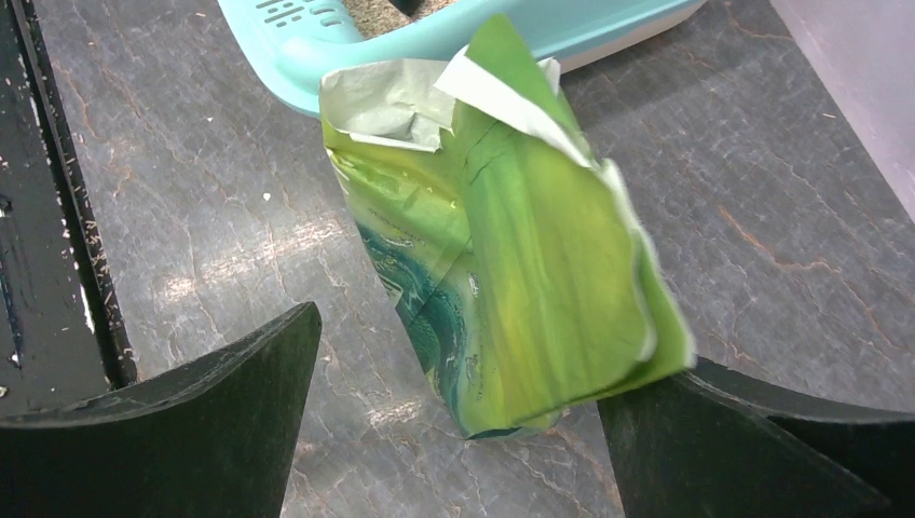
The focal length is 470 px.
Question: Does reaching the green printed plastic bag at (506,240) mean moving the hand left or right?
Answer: right

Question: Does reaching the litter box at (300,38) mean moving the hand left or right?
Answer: left

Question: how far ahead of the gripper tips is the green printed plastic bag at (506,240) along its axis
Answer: 0.9 centimeters

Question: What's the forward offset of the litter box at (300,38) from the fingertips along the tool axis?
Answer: 24.6 centimeters

